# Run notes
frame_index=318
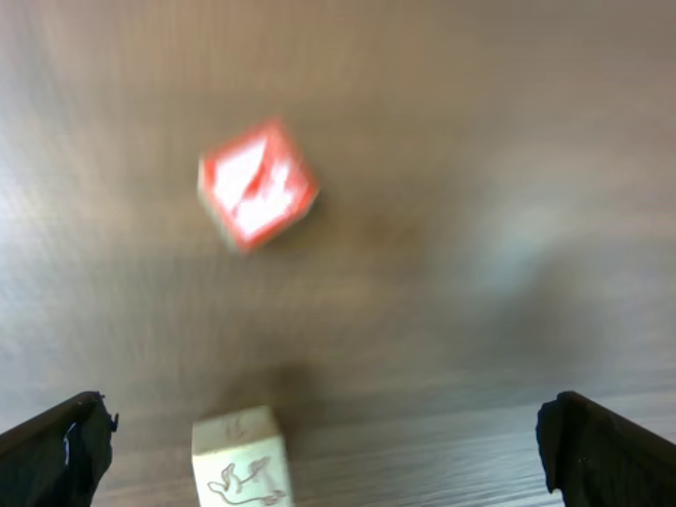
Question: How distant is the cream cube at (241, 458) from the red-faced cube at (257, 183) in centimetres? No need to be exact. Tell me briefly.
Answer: About 10 centimetres apart.

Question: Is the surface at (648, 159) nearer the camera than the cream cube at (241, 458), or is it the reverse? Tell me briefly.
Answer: The cream cube at (241, 458) is closer to the camera.

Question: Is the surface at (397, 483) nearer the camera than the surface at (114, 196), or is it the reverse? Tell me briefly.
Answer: It looks like the surface at (114, 196) is nearer.

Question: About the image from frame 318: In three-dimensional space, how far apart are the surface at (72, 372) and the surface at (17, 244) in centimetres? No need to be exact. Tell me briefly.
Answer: Around 5 centimetres, point to point.

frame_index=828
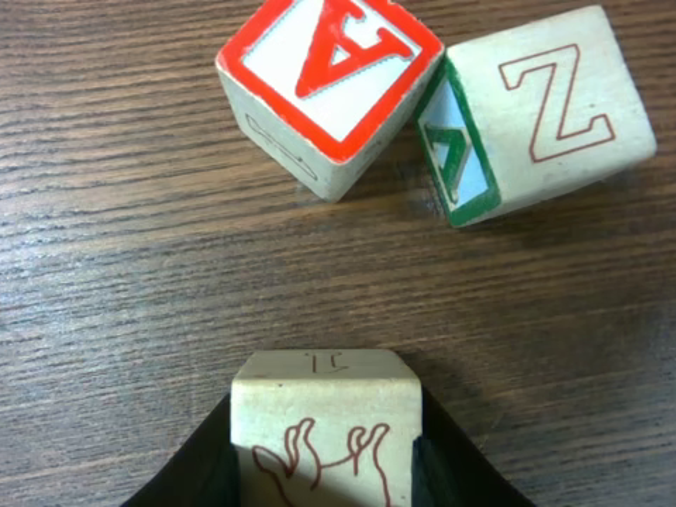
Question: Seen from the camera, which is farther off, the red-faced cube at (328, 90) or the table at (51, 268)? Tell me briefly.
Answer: The farther one is the table.

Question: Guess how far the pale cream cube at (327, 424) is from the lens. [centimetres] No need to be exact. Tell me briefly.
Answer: Estimated at 7 centimetres.

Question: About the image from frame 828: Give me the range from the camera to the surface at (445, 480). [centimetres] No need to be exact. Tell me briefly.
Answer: 6 centimetres.

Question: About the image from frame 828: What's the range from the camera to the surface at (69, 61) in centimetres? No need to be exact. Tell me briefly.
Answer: I'd estimate 11 centimetres.

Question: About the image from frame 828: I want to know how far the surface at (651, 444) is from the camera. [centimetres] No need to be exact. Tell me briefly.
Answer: About 10 centimetres.

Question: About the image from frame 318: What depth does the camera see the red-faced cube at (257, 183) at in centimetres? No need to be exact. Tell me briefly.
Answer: Depth: 16 centimetres.

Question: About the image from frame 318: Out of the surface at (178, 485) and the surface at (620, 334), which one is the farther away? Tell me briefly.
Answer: Looks like the surface at (620, 334).

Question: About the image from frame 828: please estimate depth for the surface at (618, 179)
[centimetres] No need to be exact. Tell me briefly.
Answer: I'd estimate 11 centimetres.

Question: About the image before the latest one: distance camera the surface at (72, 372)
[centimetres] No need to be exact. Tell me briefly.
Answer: Estimated at 17 centimetres.

